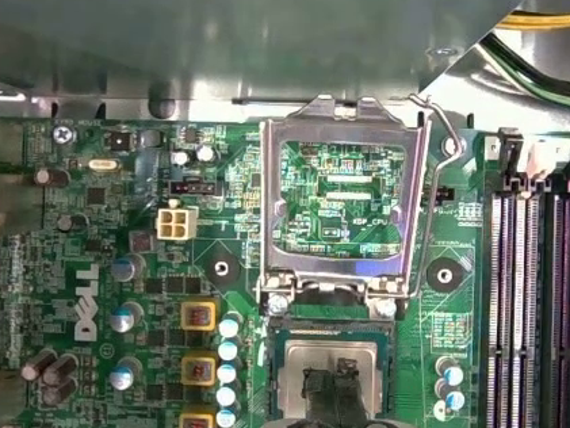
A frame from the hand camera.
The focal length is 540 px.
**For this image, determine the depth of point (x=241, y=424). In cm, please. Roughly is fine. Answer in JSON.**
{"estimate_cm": 19}

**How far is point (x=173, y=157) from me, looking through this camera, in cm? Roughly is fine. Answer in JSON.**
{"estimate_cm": 17}

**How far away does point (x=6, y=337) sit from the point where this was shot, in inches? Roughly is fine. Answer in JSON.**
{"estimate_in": 7}

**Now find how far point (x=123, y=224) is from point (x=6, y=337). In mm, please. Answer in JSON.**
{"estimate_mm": 57}

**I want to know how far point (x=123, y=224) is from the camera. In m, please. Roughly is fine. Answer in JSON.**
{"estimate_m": 0.19}

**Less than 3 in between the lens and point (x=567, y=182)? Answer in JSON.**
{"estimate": false}

